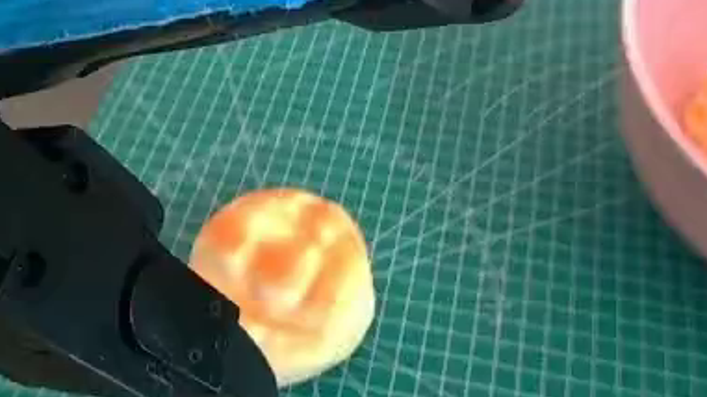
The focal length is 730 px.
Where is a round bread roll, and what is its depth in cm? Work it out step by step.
Position in the image: (284, 253)
Edges: (240, 199), (351, 350)
Size in the image = sqrt((351 - 240)**2 + (350 - 199)**2) = 187 px
Actual size ~ 7.3 cm
Depth = focal length * actual size / size in the image = 730 * 7.3 / 187 = 28.5 cm
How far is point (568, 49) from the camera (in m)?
0.388
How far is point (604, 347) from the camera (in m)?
0.292
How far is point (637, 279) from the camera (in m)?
0.309
